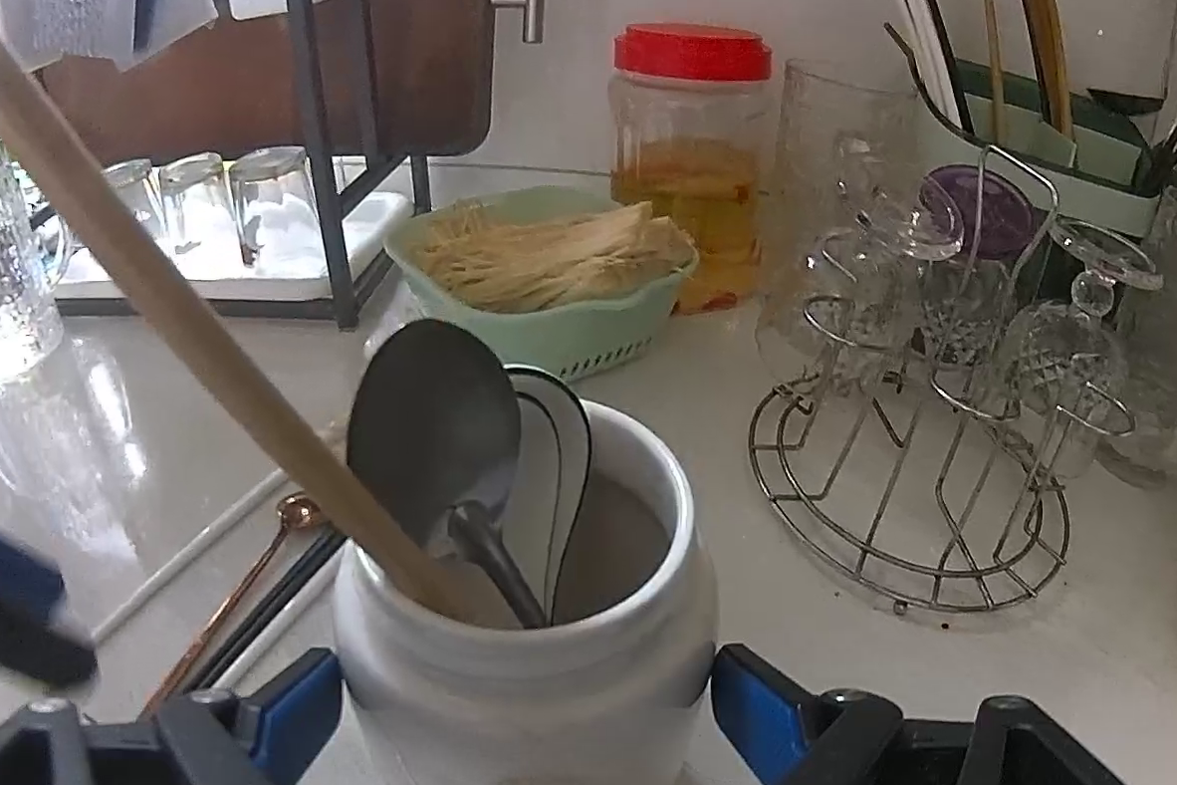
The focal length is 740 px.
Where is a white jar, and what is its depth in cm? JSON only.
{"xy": [509, 745], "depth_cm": 11.3}
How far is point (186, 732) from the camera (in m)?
0.082
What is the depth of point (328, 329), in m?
0.428
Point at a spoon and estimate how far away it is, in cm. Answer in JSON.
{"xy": [437, 416], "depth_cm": 11.6}
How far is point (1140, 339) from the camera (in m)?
0.241
